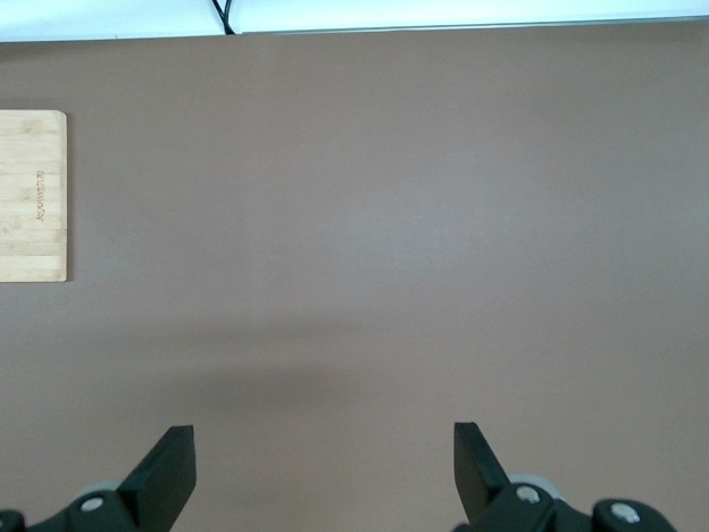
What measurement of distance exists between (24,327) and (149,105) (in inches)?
14.36

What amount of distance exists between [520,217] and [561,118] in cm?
15.3

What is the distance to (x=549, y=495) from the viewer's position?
102mm

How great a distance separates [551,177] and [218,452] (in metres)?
0.614

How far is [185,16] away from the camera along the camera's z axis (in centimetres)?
61.2

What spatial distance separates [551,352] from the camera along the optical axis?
0.620 m

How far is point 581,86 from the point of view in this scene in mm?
623

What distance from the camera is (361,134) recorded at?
62.3cm

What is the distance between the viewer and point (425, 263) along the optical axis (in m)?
0.622

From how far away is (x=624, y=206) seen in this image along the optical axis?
2.041 feet

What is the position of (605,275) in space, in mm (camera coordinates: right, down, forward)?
(356, 14, 621)

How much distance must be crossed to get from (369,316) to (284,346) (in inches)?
5.02

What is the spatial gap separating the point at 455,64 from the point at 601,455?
0.595 metres

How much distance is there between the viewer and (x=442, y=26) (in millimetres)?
624

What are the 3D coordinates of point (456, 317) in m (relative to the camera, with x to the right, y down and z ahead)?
(0.144, 0.073, 0.621)

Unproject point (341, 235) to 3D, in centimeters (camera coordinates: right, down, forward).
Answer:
(-1.8, -4.2, 62.2)

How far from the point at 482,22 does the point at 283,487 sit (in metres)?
0.717

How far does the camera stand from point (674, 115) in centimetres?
62.3
